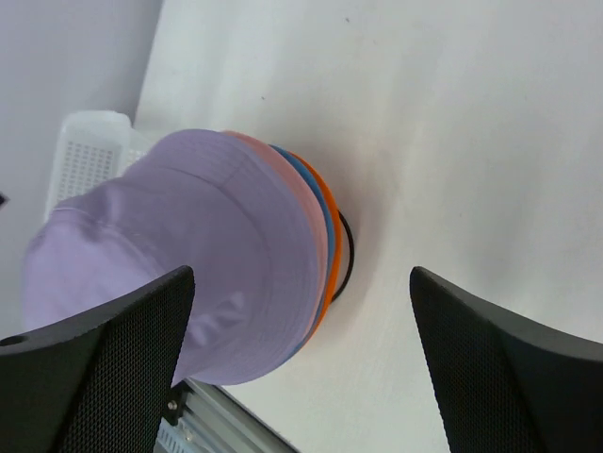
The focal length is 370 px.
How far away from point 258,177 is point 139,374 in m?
0.204

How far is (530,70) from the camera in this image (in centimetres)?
33.4

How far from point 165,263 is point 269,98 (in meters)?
0.363

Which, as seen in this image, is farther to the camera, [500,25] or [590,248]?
[500,25]

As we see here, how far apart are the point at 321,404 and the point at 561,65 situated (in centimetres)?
42.1

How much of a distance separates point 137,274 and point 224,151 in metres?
0.121

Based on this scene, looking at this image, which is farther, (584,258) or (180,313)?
(584,258)

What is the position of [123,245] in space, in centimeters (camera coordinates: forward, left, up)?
(22.3, 11.1, -1.0)

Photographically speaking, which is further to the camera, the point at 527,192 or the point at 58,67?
the point at 58,67

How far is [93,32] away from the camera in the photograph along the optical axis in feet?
2.275

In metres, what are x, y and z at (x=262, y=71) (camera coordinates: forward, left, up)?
(0.538, 0.064, 0.231)

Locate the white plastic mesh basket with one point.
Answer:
(89,156)

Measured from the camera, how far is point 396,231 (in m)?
0.396

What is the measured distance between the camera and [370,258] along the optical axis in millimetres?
411

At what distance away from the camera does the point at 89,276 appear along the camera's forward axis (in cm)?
22.8

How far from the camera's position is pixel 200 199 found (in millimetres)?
261

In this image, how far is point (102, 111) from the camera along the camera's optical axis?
1.988ft

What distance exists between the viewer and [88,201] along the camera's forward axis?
239 millimetres
